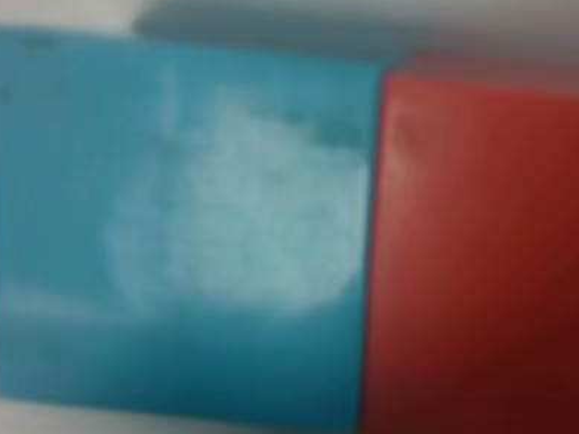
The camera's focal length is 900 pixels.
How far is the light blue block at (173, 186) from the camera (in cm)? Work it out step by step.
True size ≈ 3.9 cm
Edge pixels: (154, 411), (186, 46)
Size in pixels = √((186 - 154)² + (411 - 46)²) = 366 px
Depth = focal length · true size / size in pixels = 900 · 3.9 / 366 = 9.6 cm
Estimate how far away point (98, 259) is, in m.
0.09
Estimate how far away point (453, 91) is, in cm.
8.8
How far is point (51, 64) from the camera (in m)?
0.09
